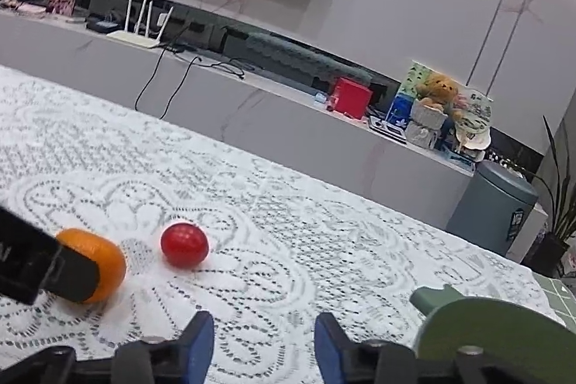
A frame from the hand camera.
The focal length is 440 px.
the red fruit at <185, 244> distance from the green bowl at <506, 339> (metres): 0.210
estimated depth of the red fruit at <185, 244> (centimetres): 28.3
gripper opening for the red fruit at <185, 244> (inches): 1.3
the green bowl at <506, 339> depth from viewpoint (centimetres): 22.2
